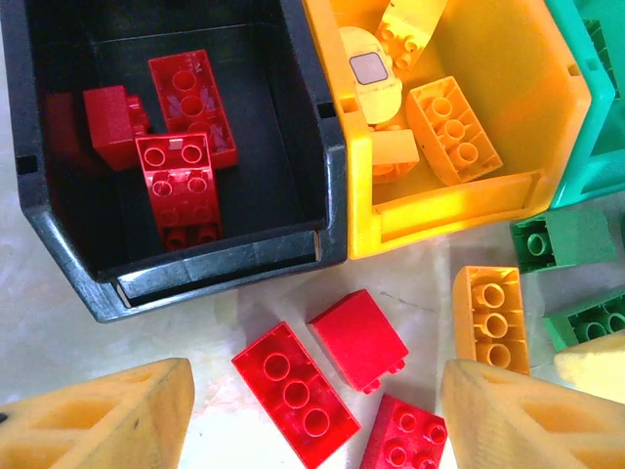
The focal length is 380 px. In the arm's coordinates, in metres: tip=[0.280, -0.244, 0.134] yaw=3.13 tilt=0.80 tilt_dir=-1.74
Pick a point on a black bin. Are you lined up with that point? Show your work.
Black bin: at (332, 176)
Where the gripper would land, going straight down: (285, 348)
Gap right in the picture: about 0.012 m
Gap up in the picture: about 0.070 m
Picture right, in the arm's axes = (cos(yaw), sin(yaw)) = (cos(3.13), sin(3.13)) = (-1.000, 0.012)
Picture up, in the arm's axes = (-sin(yaw), cos(yaw)) = (-0.012, -1.000)
Move = gap right * picture right + gap up * picture up = 0.012 * (-1.000, 0.012) + 0.070 * (-0.012, -1.000) = (-0.013, -0.070) m
New position = tip + move = (0.280, -0.244) + (-0.013, -0.070) = (0.267, -0.314) m
Distance to move = sqrt((-0.013)^2 + (-0.070)^2) = 0.071 m
Lined up (within 0.02 m)? 0.071 >= 0.02, so no
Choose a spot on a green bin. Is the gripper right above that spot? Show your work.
Green bin: at (596, 117)
Where the gripper would land, going straight down: (285, 348)
Gap right in the picture: about 0.141 m
Gap up in the picture: about 0.110 m
Picture right, in the arm's axes = (cos(yaw), sin(yaw)) = (cos(3.13), sin(3.13)) = (-1.000, 0.012)
Picture up, in the arm's axes = (-sin(yaw), cos(yaw)) = (-0.012, -1.000)
Move = gap right * picture right + gap up * picture up = 0.141 * (-1.000, 0.012) + 0.110 * (-0.012, -1.000) = (-0.142, -0.108) m
New position = tip + move = (0.280, -0.244) + (-0.142, -0.108) = (0.138, -0.352) m
Distance to move = sqrt((-0.142)^2 + (-0.108)^2) = 0.178 m
Lined up (within 0.02 m)? 0.178 >= 0.02, so no
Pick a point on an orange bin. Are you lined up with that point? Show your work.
Orange bin: at (459, 209)
Where the gripper would land, going straight down: (285, 348)
Gap right in the picture: about 0.086 m
Gap up in the picture: about 0.071 m
Picture right, in the arm's axes = (cos(yaw), sin(yaw)) = (cos(3.13), sin(3.13)) = (-1.000, 0.012)
Picture up, in the arm's axes = (-sin(yaw), cos(yaw)) = (-0.012, -1.000)
Move = gap right * picture right + gap up * picture up = 0.086 * (-1.000, 0.012) + 0.071 * (-0.012, -1.000) = (-0.087, -0.070) m
New position = tip + move = (0.280, -0.244) + (-0.087, -0.070) = (0.193, -0.314) m
Distance to move = sqrt((-0.087)^2 + (-0.070)^2) = 0.112 m
Lined up (within 0.02 m)? 0.112 >= 0.02, so no
